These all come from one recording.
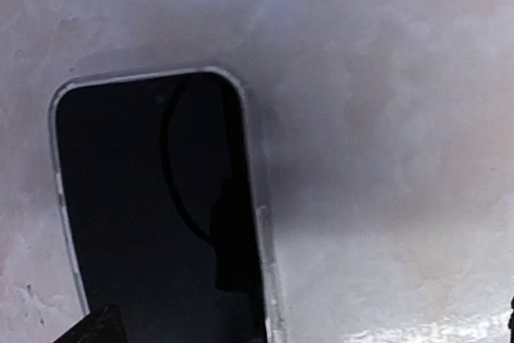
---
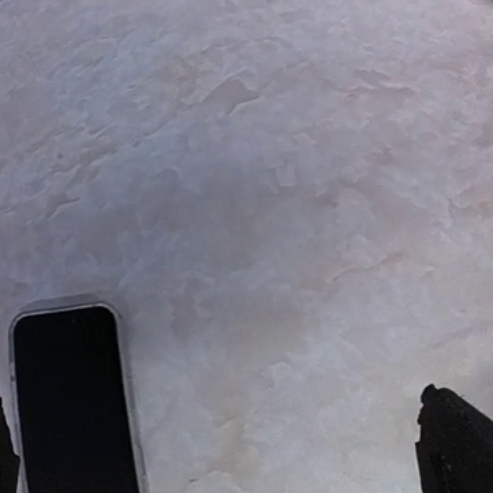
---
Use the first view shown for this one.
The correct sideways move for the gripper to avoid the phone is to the right.
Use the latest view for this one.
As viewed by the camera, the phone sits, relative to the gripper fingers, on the left.
